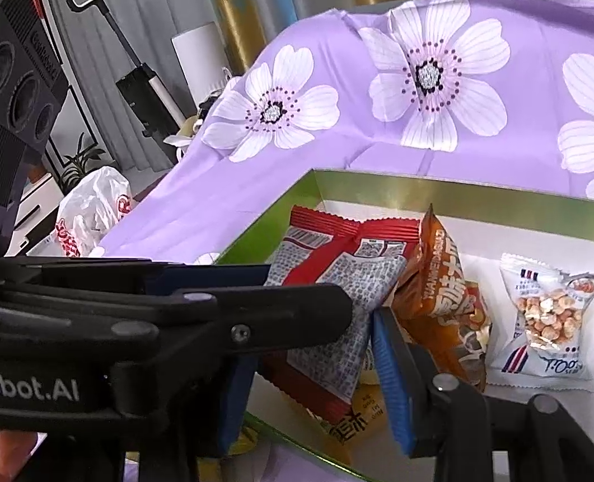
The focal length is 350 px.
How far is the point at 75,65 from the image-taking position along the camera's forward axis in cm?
174.2

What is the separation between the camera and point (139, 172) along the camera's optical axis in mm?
2025

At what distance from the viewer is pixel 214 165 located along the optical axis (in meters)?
0.540

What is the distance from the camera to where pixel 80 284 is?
11.3 cm

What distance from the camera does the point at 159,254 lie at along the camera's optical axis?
39.0cm

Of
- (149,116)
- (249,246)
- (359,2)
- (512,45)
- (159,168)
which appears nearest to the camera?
(249,246)

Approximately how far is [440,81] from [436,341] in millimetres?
366

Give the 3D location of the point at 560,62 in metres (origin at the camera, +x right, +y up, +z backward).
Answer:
(0.314, 0.215, -0.280)

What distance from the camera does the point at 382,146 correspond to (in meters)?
0.458

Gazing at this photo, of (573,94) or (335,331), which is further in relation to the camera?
(573,94)

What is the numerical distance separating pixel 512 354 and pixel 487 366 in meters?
0.023

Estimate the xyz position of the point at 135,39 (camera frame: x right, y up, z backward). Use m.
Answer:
(-0.798, 0.957, -1.319)

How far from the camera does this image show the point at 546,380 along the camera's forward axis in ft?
0.494

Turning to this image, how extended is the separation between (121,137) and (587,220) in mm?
2325

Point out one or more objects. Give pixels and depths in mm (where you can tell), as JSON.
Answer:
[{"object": "clear peanut packet", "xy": [547, 319]}, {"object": "orange packet", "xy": [445, 302], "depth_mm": 150}]

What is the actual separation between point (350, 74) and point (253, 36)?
0.732m

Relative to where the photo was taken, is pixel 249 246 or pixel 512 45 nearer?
pixel 249 246

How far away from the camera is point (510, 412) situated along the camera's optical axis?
0.210ft
